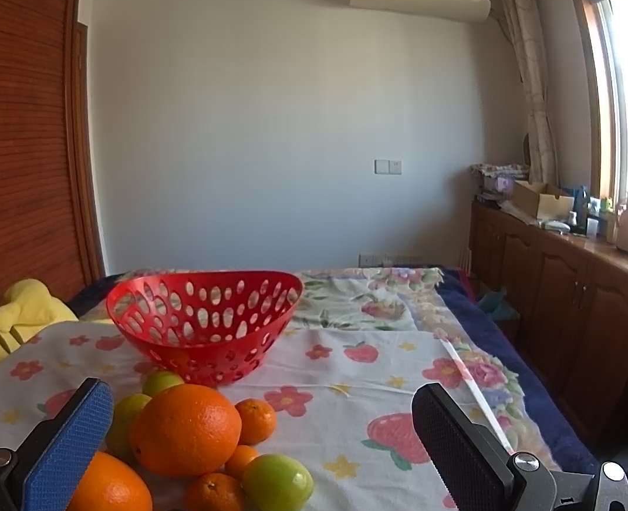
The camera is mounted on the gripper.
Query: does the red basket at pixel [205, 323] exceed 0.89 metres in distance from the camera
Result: No
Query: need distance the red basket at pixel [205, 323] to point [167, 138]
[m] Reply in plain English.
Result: Taking depth into account, the red basket at pixel [205, 323] and point [167, 138] are 1.93 metres apart.
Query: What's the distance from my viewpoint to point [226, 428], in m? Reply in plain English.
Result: The distance from the camera to point [226, 428] is 0.25 metres.
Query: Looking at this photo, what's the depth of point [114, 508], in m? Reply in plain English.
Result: The range from the camera to point [114, 508] is 0.16 metres.
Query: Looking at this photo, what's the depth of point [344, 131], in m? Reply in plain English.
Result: From where the picture was taken, point [344, 131] is about 2.11 metres away.
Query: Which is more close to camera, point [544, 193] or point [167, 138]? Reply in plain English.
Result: Measured from the camera, the closer of point [544, 193] and point [167, 138] is point [544, 193].
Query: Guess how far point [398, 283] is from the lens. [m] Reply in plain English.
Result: Seen from the camera, point [398, 283] lies at a depth of 1.45 metres.
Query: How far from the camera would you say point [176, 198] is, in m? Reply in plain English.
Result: Along the camera's viewing axis, point [176, 198] is 2.19 metres out.
